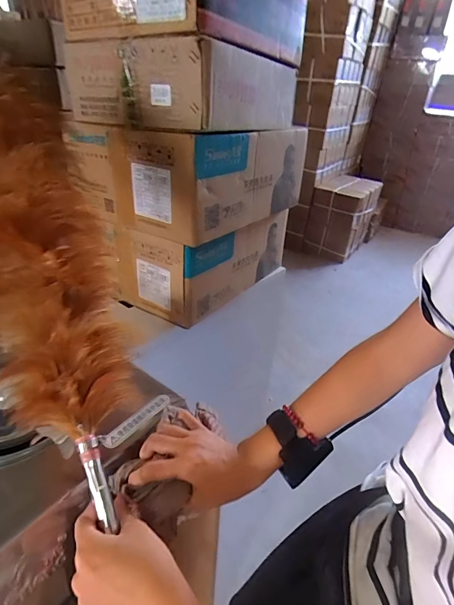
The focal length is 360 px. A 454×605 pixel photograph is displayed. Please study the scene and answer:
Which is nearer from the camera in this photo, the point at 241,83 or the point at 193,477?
the point at 193,477

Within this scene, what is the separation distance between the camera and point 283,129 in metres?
0.844

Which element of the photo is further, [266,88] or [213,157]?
[266,88]

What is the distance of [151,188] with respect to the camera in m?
0.703

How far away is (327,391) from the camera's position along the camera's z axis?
0.400 meters

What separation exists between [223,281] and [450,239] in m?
0.603

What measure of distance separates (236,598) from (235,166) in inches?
32.03

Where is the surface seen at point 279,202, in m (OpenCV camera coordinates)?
(0.137, -0.257, 0.934)

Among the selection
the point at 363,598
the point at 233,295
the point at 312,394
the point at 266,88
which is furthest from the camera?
the point at 233,295

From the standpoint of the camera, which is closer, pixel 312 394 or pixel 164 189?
pixel 312 394

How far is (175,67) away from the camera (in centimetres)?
56.4

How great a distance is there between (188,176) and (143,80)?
16.7cm

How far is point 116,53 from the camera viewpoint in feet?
2.090

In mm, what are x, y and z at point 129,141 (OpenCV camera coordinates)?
(-186, -306, 692)

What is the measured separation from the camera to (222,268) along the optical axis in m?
0.850

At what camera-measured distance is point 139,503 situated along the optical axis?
363mm

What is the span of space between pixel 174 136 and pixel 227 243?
0.889 ft

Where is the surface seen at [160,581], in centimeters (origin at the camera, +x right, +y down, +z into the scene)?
(-5.1, 21.3, 27.8)

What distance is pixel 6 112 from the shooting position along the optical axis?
18.03 inches

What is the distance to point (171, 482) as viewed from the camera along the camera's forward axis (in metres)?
0.374

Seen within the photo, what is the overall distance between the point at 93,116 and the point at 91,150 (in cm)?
6.8

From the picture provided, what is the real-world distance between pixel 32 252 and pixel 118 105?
1.269 feet

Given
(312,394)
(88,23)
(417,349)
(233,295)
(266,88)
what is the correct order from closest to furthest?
(417,349) < (312,394) < (88,23) < (266,88) < (233,295)
